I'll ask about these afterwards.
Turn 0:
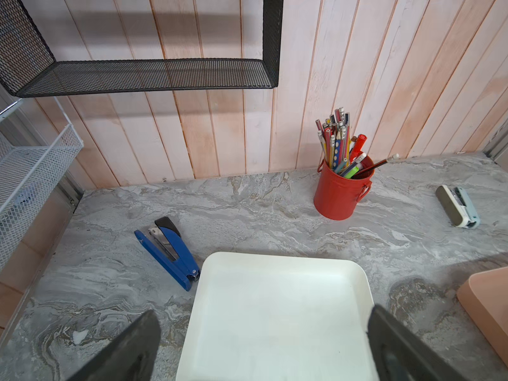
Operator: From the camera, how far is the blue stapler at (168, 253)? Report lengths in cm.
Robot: 38.5 centimeters
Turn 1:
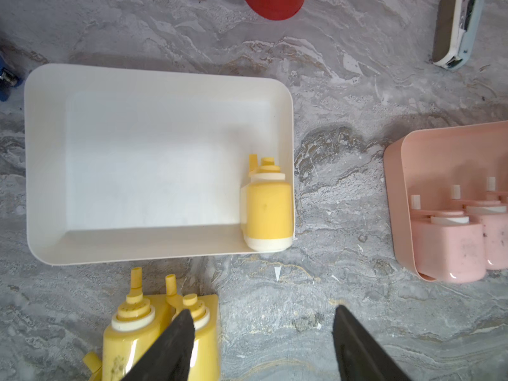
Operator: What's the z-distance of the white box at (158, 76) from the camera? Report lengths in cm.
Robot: 23.5 centimeters
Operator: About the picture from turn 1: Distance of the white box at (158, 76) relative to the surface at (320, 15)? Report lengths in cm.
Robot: 23.3 centimeters
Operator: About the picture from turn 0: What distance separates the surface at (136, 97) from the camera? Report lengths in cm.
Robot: 43.1 centimeters
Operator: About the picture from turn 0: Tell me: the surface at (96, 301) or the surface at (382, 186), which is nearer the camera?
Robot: the surface at (96, 301)
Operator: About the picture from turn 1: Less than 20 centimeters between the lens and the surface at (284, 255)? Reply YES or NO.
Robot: NO
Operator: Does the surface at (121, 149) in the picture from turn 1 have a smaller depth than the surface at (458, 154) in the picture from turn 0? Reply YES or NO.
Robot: YES
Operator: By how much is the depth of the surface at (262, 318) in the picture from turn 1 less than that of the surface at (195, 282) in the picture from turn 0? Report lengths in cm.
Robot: 8.9 centimeters
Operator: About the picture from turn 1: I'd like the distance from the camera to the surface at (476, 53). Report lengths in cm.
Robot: 32.8 centimeters
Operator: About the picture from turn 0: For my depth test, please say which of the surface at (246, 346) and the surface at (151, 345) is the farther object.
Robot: the surface at (246, 346)
